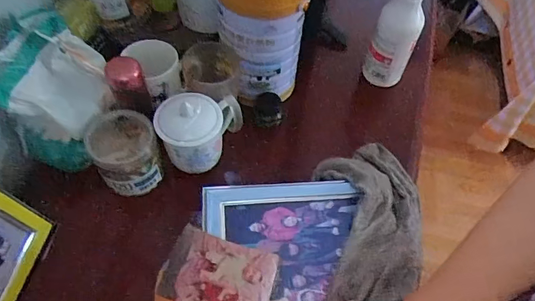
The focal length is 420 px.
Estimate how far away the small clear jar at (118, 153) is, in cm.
55.5
